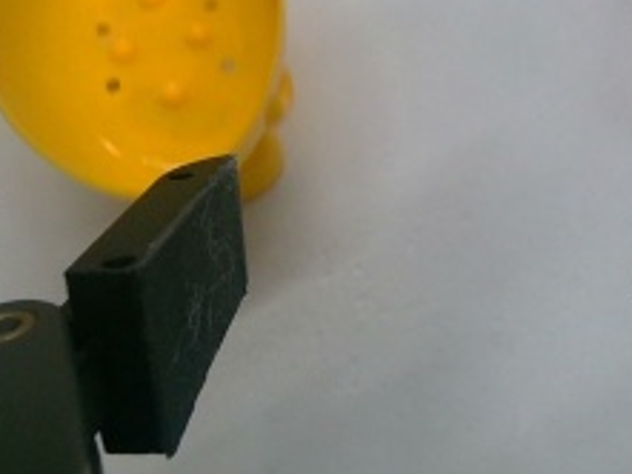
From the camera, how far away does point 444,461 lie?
6.29 inches

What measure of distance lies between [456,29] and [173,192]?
152 mm

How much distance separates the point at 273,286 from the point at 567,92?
119mm

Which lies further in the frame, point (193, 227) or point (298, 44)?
point (298, 44)

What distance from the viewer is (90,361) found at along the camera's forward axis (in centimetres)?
8.0

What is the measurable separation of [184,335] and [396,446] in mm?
92

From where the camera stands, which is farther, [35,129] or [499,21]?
[499,21]

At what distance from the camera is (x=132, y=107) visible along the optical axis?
0.16 meters

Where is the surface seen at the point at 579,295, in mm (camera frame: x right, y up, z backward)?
(78, -17, -175)

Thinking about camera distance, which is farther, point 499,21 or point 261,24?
point 499,21

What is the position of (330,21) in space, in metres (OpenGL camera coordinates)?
(0.005, 0.075, -0.215)

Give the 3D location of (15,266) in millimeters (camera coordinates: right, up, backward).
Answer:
(-81, -8, -184)

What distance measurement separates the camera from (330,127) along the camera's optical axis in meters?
0.20

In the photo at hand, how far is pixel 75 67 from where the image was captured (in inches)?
6.52

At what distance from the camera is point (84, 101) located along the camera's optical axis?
0.16m

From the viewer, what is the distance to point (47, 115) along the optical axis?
0.15 metres

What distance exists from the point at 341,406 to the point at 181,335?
8.8 cm

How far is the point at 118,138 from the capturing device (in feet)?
0.52

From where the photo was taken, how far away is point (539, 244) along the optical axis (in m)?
0.18

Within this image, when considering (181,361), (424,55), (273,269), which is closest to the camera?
(181,361)

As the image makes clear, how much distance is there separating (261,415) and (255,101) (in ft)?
0.26

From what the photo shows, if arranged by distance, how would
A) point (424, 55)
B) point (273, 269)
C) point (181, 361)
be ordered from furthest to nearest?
point (424, 55) > point (273, 269) > point (181, 361)
